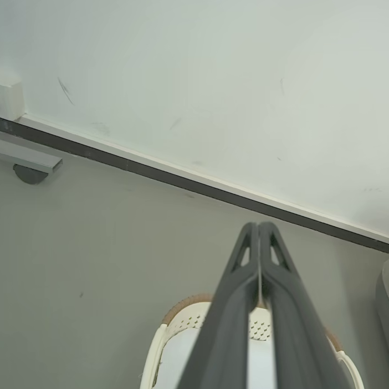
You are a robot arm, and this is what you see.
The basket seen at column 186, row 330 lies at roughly 45.7 centimetres from the camera.
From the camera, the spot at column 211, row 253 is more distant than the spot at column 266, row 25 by 14.1 centimetres.
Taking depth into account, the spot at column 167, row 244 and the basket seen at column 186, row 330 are 24.5 centimetres apart.
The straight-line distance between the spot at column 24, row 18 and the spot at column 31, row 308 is 58.3 centimetres.
